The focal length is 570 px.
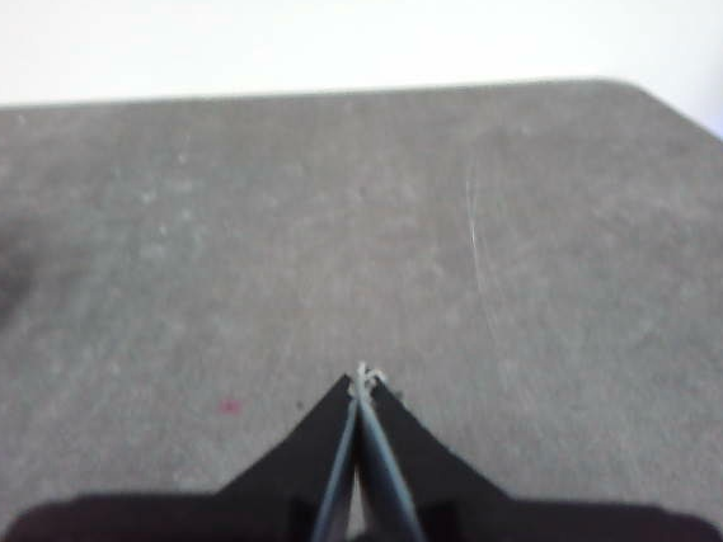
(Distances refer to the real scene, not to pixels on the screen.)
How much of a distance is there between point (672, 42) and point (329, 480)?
82.0 cm

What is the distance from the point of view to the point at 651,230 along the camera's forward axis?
0.439 metres

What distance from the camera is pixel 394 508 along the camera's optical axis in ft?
0.280

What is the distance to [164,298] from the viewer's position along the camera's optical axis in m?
0.380

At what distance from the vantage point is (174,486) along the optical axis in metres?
0.262

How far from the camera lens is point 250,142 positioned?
1.993 ft

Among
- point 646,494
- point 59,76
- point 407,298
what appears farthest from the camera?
point 59,76

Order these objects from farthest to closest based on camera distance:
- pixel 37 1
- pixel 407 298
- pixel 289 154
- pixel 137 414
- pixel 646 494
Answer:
1. pixel 37 1
2. pixel 289 154
3. pixel 407 298
4. pixel 137 414
5. pixel 646 494

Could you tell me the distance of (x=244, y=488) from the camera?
8.0cm

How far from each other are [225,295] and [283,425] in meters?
0.124

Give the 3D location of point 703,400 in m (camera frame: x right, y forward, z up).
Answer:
(0.178, 0.298, -0.067)

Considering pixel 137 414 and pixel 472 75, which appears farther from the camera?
pixel 472 75

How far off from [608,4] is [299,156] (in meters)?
0.434

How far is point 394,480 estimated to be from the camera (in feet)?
0.278

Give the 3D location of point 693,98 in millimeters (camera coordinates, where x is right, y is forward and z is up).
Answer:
(444, 770, 231)

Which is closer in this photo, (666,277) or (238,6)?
(666,277)

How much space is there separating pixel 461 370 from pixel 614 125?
0.433m

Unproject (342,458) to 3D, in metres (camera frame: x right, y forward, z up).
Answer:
(-0.003, 0.095, -0.031)

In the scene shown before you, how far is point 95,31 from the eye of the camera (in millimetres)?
672

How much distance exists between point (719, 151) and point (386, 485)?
1.976 feet

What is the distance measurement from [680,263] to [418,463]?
0.381 metres

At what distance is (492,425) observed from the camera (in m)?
0.287
